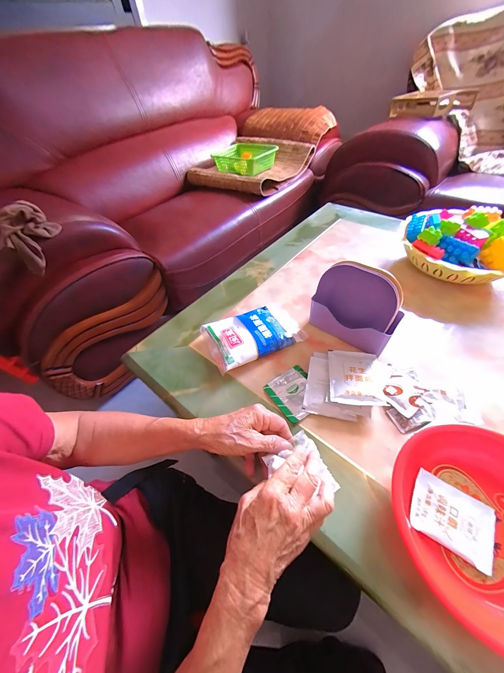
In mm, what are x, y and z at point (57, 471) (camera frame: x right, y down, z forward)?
(-209, 145, 265)

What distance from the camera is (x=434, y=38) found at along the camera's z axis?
115.7 cm

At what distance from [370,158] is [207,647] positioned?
145.9cm

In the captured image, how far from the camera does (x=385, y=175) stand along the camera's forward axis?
108.5 cm

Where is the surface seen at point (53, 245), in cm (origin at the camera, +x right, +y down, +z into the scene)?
(-54.7, -25.0, 68.1)

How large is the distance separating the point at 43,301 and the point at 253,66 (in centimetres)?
179.1

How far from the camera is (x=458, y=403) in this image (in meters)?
0.357

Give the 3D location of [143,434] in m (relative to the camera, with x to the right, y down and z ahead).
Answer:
(-0.139, 0.124, 0.313)

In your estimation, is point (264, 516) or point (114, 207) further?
point (114, 207)

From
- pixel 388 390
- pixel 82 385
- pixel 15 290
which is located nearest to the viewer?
pixel 388 390

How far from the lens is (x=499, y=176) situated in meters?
1.046

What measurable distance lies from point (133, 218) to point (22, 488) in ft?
3.928

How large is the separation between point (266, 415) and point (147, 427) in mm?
154

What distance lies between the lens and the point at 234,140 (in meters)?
1.416

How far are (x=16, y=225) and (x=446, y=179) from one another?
157.4 cm

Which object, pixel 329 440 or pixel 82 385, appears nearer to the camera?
pixel 329 440

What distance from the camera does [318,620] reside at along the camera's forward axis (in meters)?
0.304

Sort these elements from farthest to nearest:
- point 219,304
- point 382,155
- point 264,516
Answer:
point 382,155
point 219,304
point 264,516

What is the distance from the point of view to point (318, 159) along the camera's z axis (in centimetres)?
130.0

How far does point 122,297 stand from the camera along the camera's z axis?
812 mm

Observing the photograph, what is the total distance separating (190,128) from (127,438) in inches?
64.58

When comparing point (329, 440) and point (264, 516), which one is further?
point (329, 440)

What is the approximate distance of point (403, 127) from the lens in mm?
1072
